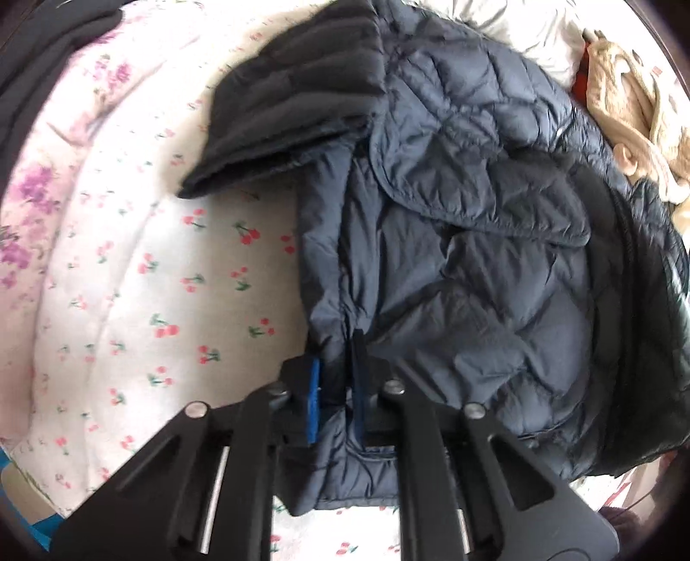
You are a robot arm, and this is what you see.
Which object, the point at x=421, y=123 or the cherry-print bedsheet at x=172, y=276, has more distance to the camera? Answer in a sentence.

Of the point at x=421, y=123 and the cherry-print bedsheet at x=172, y=276, the more distant from the viewpoint is the point at x=421, y=123.

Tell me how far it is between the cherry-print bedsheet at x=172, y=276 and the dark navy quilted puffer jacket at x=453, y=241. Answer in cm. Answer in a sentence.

The actual distance between the cherry-print bedsheet at x=172, y=276 and the dark navy quilted puffer jacket at x=453, y=241 is close to 15.7 centimeters.

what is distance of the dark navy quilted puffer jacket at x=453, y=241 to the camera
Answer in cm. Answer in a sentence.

From the viewpoint of this photo, the dark navy quilted puffer jacket at x=453, y=241 is 13.3 centimeters away.

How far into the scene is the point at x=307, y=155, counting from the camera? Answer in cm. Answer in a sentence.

The depth of the point at x=307, y=155 is 11.8 centimeters.

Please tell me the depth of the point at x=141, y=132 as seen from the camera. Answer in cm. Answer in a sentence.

The estimated depth of the point at x=141, y=132 from the camera is 15.1 centimeters.

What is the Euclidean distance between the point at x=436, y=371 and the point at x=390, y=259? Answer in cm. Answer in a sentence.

Taking depth into account, the point at x=436, y=371 and the point at x=390, y=259 are 5.8 centimeters apart.

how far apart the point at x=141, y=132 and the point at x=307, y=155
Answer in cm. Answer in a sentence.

A straight line from the point at x=141, y=132 to the point at x=307, y=155 would be 16.4 centimeters long.

